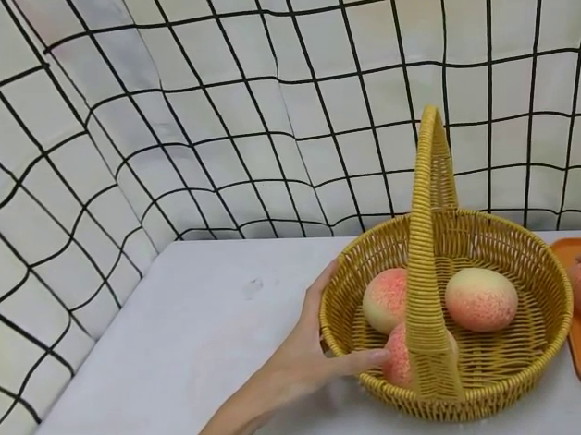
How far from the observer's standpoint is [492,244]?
0.518m

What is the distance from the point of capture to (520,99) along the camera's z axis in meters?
0.475

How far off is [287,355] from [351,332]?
11.2cm

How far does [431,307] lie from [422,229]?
0.055 meters

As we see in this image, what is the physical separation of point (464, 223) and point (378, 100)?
0.656 ft

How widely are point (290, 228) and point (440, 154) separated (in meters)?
0.326

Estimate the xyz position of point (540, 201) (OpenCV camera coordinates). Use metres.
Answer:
(0.343, -0.020, 0.572)

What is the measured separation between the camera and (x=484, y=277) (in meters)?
0.441

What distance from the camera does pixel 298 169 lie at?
63.7 centimetres

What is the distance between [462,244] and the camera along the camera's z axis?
54.9 cm

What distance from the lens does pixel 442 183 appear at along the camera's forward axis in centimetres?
49.4

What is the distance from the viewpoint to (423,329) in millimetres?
285

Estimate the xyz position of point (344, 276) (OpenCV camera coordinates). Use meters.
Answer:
(0.060, 0.074, 0.518)

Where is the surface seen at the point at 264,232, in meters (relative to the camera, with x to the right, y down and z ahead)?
(-0.038, 0.025, 0.748)

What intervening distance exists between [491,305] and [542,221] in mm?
254

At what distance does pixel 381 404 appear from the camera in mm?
456

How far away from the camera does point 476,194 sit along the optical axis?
0.599 m
